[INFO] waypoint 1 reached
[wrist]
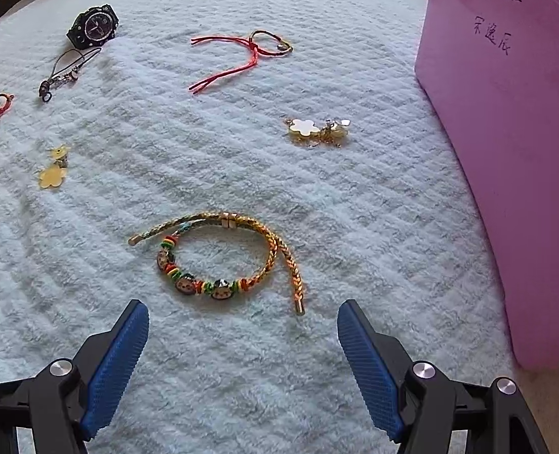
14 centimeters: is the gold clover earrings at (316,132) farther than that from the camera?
yes

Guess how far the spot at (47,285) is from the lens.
12.7 centimeters

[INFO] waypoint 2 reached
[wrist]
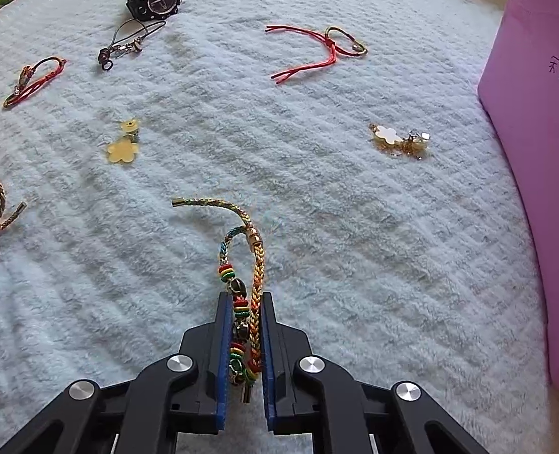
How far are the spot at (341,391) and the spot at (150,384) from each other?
4.7 centimeters

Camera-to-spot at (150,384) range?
6.5 centimeters

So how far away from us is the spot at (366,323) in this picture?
13.4 centimeters

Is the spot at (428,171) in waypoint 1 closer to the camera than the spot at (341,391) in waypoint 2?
no

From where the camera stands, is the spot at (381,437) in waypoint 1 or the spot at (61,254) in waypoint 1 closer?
the spot at (381,437) in waypoint 1

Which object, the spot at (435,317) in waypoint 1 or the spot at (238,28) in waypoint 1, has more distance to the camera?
the spot at (238,28) in waypoint 1

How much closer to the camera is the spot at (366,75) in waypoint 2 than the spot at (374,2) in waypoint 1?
19.0 centimeters

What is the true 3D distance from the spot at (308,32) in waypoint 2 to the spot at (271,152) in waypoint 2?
18.2 centimeters

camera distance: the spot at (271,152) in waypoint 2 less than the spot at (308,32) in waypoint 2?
yes

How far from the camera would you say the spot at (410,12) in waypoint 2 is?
37.2 centimeters

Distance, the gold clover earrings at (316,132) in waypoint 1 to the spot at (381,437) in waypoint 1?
18.1 centimeters

